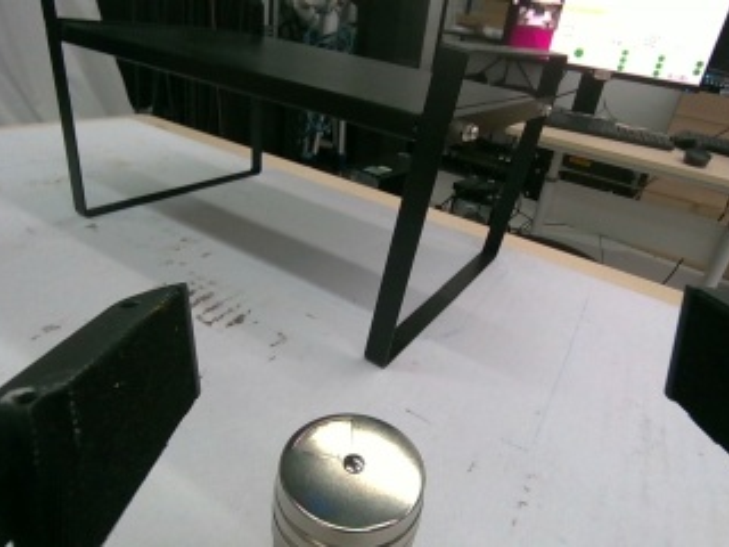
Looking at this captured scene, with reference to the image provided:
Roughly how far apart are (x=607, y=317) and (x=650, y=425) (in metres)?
0.120

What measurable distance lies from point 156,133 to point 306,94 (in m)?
0.484

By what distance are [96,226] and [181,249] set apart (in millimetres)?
80

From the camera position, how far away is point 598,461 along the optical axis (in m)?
0.250

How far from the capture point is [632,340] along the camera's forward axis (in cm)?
35.8

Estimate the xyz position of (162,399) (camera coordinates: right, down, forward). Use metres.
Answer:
(-0.032, 0.020, 0.080)

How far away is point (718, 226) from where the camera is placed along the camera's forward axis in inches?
59.48

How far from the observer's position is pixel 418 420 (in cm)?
26.1

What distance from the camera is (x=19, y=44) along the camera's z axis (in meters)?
1.630

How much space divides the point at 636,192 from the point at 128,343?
1980 millimetres

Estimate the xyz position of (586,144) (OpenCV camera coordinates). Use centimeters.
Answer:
(56.6, -32.8, 123.3)

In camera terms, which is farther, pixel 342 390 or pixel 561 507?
pixel 342 390

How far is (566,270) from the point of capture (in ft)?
1.485

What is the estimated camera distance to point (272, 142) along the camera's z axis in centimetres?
217.2

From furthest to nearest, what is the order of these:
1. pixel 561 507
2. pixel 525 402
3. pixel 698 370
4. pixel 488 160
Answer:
pixel 488 160 → pixel 525 402 → pixel 561 507 → pixel 698 370

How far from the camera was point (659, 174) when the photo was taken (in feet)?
3.826
